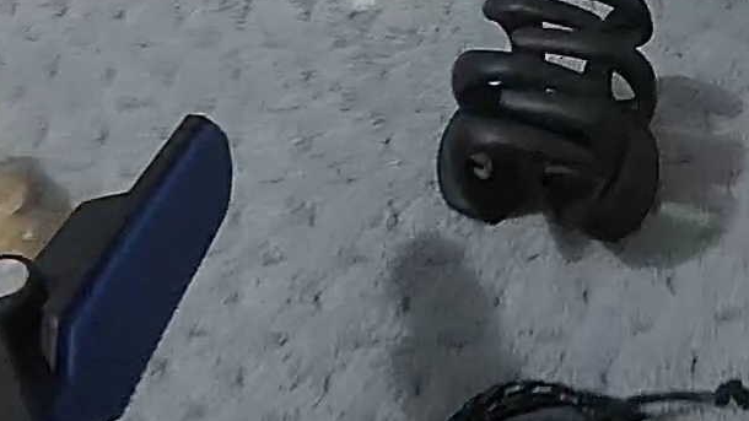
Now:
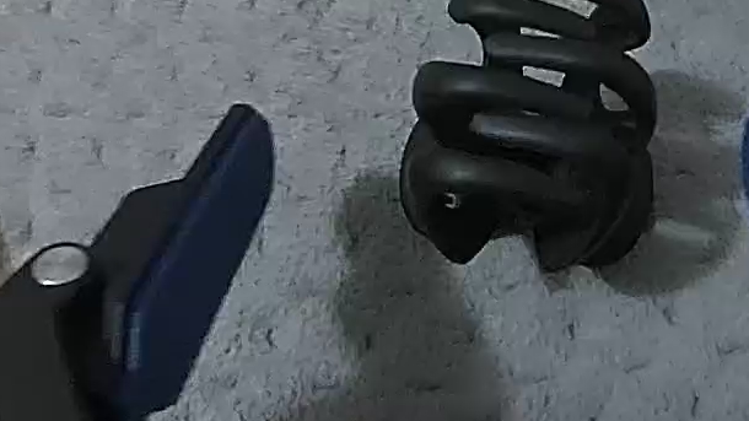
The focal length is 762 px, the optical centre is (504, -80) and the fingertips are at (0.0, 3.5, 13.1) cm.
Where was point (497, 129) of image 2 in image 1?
[521, 103]
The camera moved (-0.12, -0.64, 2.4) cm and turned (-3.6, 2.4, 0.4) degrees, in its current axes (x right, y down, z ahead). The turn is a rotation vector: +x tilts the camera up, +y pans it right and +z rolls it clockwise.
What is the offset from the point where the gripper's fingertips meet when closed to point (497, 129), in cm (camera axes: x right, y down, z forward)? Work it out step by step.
Same point in image 1: (521, 103)
Lens distortion: small
With the camera's turn undone = (521, 103) rotated by (3.6, -2.4, -0.4) degrees = (490, 53)
Parallax in y = 53 - 129 = -76 px
Pixels from centre = 53 - (-80) = 133 px
Depth = (focal length × move down - pixels from centre × move ahead) / parallax = (762 × (-0.64) - 133 × 2.4) / (-76) = (-487.68 - 319.2) / (-76) = -806.88 / (-76) = 10.6 cm
Right of the camera = (x - centre x) × depth / focal length = (497 - 504) × 10.6 / 762 = -0.1 cm
Down from the camera = (y - centre y) × depth / focal length = (129 - (-80)) × 10.6 / 762 = 2.9 cm
From the fingertips = (right, down, depth) - fingertips = (-0.1, 2.9, 10.6) - (0.0, 3.5, 13.1) = (-0.1, -0.6, -2.5) cm
Between the fingers? maybe
